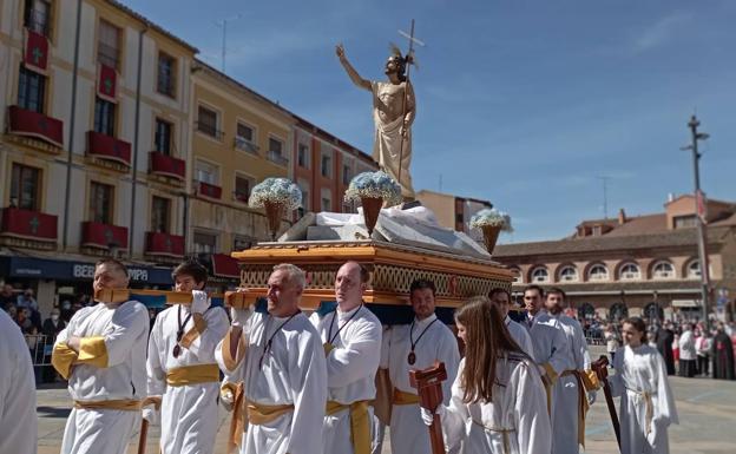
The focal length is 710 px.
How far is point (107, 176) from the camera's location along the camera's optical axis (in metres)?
21.1

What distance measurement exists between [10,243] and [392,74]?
1406 centimetres

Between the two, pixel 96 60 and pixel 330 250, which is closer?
pixel 330 250

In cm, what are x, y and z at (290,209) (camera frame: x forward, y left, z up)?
(638, 70, 16)

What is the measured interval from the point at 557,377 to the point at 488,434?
3662mm

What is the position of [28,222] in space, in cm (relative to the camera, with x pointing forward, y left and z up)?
(1814, 870, 12)

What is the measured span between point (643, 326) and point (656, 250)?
3949 centimetres

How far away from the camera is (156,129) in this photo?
2311 centimetres

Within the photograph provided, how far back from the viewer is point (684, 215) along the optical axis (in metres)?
51.8

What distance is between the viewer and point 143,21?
875 inches

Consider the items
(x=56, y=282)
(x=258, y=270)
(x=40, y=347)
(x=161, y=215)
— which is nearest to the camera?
(x=258, y=270)

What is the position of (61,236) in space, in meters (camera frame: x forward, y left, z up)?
(19.48, 8.43, -0.26)

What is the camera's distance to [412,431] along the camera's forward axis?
4.99m

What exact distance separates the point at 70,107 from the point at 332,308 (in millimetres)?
17441

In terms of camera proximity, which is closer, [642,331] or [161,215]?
[642,331]

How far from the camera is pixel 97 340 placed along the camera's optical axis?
16.1 feet

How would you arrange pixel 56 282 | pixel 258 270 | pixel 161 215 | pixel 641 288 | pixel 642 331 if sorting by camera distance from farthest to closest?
pixel 641 288, pixel 161 215, pixel 56 282, pixel 642 331, pixel 258 270

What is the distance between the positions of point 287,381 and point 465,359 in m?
0.97

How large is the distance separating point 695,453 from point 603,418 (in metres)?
3.43

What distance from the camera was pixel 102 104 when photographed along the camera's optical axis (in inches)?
830

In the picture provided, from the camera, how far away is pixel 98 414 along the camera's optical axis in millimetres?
4945

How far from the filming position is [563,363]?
707 centimetres

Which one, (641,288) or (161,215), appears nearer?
(161,215)
